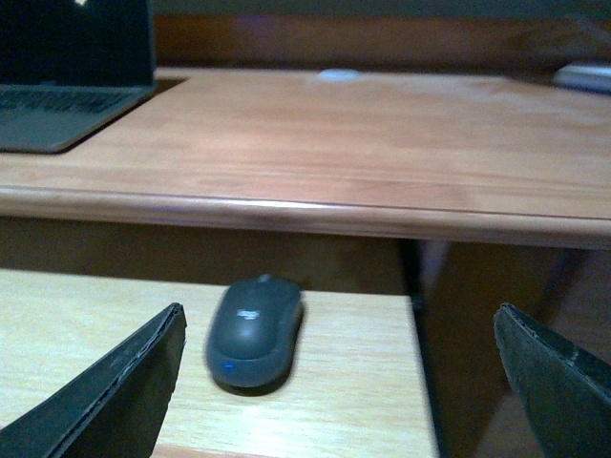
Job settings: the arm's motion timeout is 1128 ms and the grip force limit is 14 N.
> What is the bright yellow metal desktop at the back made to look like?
It isn't yellow metal; it's brown and looks like wood.
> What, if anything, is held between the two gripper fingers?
The gripper isn't holding anything; its fingers are apart and empty.
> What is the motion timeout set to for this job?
1128 ms
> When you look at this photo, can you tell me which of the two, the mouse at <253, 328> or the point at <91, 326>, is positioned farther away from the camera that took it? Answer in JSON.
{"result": "point at <91, 326>"}
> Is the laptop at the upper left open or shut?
The laptop is open, with its screen raised.
